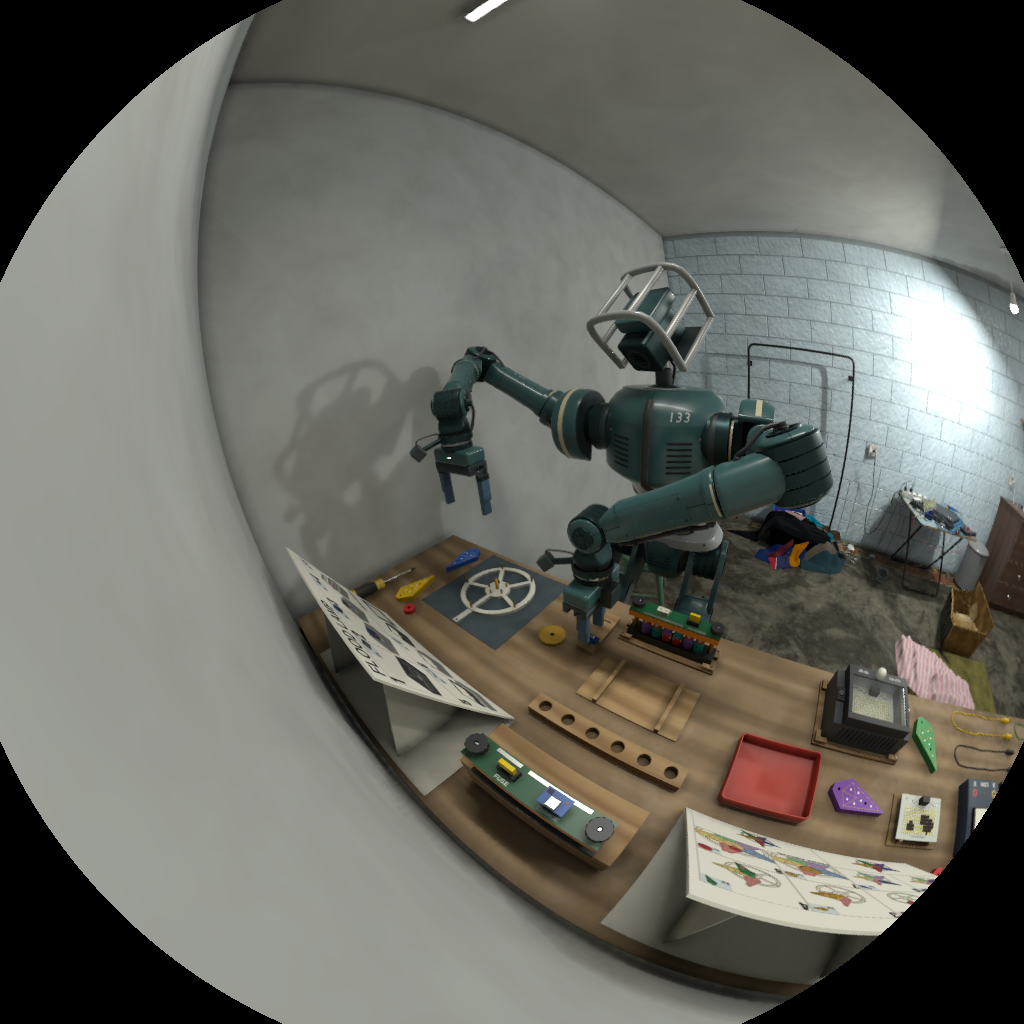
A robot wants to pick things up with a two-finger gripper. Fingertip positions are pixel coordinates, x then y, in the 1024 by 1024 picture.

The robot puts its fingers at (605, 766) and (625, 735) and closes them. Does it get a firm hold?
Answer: Yes

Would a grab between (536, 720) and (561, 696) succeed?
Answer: No

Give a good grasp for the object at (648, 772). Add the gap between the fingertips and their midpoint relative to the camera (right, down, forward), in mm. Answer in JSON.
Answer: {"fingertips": [[576, 756], [625, 730]], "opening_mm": 86, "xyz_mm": [134, 344, 409]}

